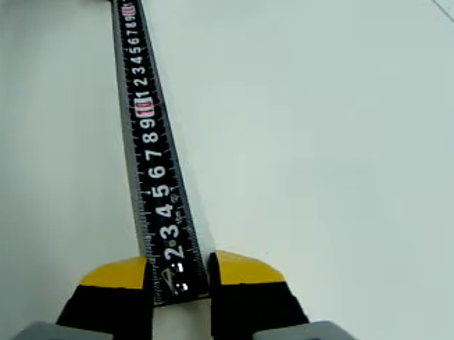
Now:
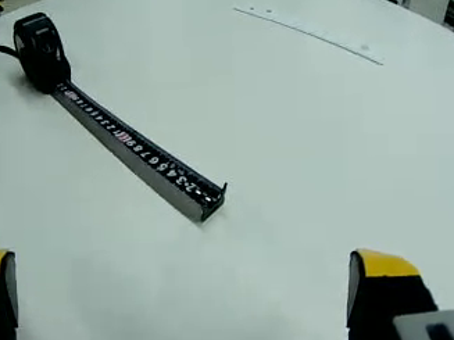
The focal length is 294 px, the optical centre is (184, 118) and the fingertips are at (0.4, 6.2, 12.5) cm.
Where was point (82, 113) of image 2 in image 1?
[122, 42]
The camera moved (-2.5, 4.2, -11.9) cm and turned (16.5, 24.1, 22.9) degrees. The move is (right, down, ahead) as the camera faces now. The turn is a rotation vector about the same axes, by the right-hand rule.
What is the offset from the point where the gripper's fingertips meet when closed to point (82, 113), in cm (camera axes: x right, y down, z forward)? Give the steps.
In image 1: (122, 42)
Lens distortion: small
Corrected for the turn = (122, 42) rotated by (-16.5, -24.1, -22.9) degrees = (-37, 184)
Shift in x = -37 − 82 = -119 px
Pixels from centre = -37 − 184 = -221 px
Depth = (focal length × move right − pixels from centre × move ahead) / shift = (294 × (-2.5) − (-221) × (-11.9)) / (-119) = (-735 − 2629.9) / (-119) = -3364.9 / (-119) = 28.3 cm
Right of the camera ≈ -10.1 cm
Down from the camera ≈ -0.5 cm
Offset = (right, down, depth) − fingertips = (-10.1, -0.5, 28.3) − (0.4, 6.2, 12.5) = (-10.5, -6.7, 15.8) cm
Between the fingers? no
